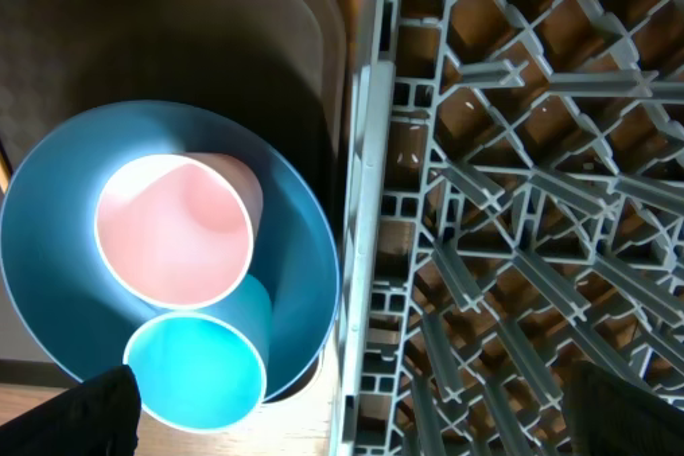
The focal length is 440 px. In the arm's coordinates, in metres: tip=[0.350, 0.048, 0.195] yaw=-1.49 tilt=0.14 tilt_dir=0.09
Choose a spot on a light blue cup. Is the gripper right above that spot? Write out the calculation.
Light blue cup: pixel (197, 351)
Where the gripper would land: (342, 223)
Gap right in the picture: about -0.094 m
Gap up in the picture: about -0.090 m
Picture right, in the arm's axes = (cos(yaw), sin(yaw)) = (cos(-1.49), sin(-1.49)) = (0.081, -0.997)
Picture up, in the arm's axes = (-sin(yaw), cos(yaw)) = (0.997, 0.081)
Move = gap right * picture right + gap up * picture up = -0.094 * (0.081, -0.997) + (-0.090) * (0.997, 0.081) = (-0.097, 0.086) m
Goal = tip + move = (0.350, 0.048) + (-0.097, 0.086) = (0.253, 0.134) m
Length of the move = sqrt((-0.097)^2 + 0.086^2) = 0.130 m
Lined up (within 0.02 m)? 0.130 >= 0.02, so no
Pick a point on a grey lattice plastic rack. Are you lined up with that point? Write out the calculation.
Grey lattice plastic rack: pixel (562, 199)
Where the gripper would land: (342, 223)
Gap right in the picture: about 0.131 m
Gap up in the picture: about 0.008 m
Picture right, in the arm's axes = (cos(yaw), sin(yaw)) = (cos(-1.49), sin(-1.49)) = (0.081, -0.997)
Picture up, in the arm's axes = (-sin(yaw), cos(yaw)) = (0.997, 0.081)
Move = gap right * picture right + gap up * picture up = 0.131 * (0.081, -0.997) + 0.008 * (0.997, 0.081) = (0.019, -0.130) m
Goal = tip + move = (0.350, 0.048) + (0.019, -0.130) = (0.369, -0.082) m
Length of the move = sqrt(0.019^2 + (-0.130)^2) = 0.131 m
Lined up (within 0.02 m)? 0.131 >= 0.02, so no
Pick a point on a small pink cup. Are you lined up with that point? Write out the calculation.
Small pink cup: pixel (181, 201)
Where the gripper would land: (342, 223)
Gap right in the picture: about -0.101 m
Gap up in the picture: about 0.005 m
Picture right, in the arm's axes = (cos(yaw), sin(yaw)) = (cos(-1.49), sin(-1.49)) = (0.081, -0.997)
Picture up, in the arm's axes = (-sin(yaw), cos(yaw)) = (0.997, 0.081)
Move = gap right * picture right + gap up * picture up = -0.101 * (0.081, -0.997) + 0.005 * (0.997, 0.081) = (-0.003, 0.101) m
Goal = tip + move = (0.350, 0.048) + (-0.003, 0.101) = (0.347, 0.149) m
Length of the move = sqrt((-0.003)^2 + 0.101^2) = 0.101 m
Lined up (within 0.02 m)? 0.101 >= 0.02, so no
